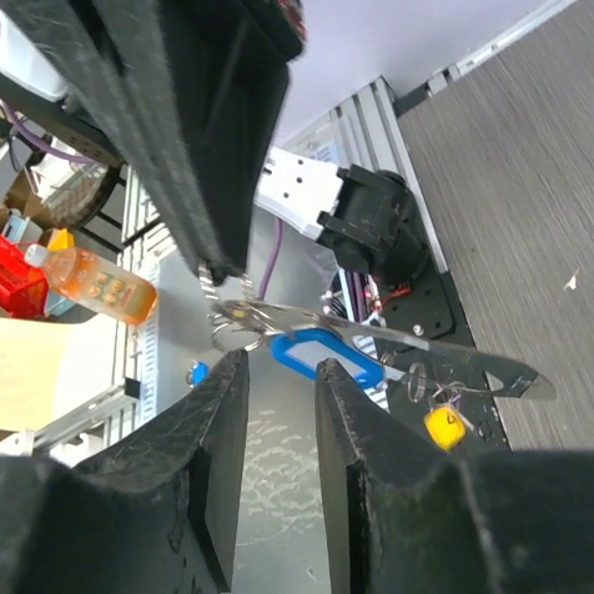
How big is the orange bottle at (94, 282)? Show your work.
Real size ≈ 20.4 cm
Edges: (28, 250), (152, 311)
Apparent size = √((152 − 28)² + (311 − 250)²) = 138 px
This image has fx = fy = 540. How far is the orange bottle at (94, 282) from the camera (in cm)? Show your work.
Depth = focal length × real size / apparent size = 540 × 20.4 / 138 = 79.8 cm
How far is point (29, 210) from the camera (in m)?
3.314
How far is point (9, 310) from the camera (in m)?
2.863
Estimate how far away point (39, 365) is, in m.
1.748
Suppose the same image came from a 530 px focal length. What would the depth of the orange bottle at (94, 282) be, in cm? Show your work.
Depth = focal length × real size / apparent size = 530 × 20.4 / 138 = 78.3 cm
